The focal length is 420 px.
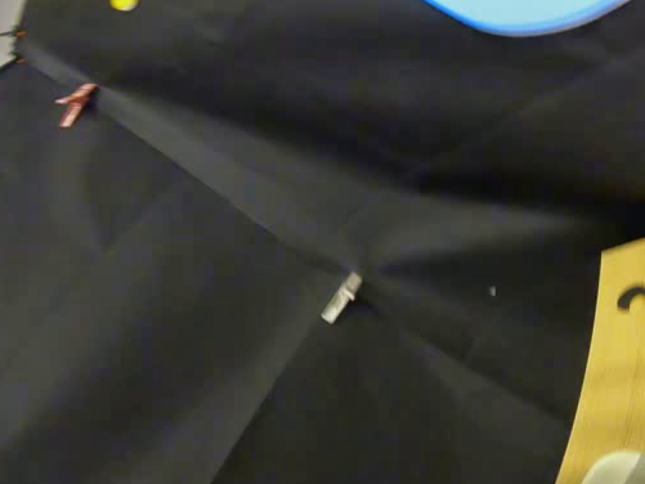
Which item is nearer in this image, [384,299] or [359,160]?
[359,160]

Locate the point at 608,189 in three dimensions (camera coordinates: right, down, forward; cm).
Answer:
(38.4, -10.6, 48.8)

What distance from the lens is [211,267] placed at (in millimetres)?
719

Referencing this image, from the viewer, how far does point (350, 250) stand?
0.763 m

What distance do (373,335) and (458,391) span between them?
212 millimetres

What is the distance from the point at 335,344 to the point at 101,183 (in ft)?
1.858

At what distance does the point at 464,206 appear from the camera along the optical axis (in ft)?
2.146

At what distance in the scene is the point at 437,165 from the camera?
61.3cm

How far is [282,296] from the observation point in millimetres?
730

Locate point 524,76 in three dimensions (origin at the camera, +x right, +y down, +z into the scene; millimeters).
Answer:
(226, -245, 436)

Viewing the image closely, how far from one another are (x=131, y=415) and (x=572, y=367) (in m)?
0.766

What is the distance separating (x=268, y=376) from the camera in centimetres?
65.9

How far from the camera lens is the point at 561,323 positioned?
66.9cm

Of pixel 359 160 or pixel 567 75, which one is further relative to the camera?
pixel 359 160

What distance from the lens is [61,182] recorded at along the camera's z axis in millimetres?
703

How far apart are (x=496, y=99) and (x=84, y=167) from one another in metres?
0.719

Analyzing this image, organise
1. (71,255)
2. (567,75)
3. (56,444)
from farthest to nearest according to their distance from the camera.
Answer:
1. (71,255)
2. (56,444)
3. (567,75)

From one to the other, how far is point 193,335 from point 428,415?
450mm

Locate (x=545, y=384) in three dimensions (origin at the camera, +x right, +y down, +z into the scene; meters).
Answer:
(0.415, 0.292, 0.665)

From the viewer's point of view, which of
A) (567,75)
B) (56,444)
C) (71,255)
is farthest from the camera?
(71,255)

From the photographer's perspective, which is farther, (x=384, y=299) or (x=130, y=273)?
(x=384, y=299)

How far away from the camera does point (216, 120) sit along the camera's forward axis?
717 millimetres

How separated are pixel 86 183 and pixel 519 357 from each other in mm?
918
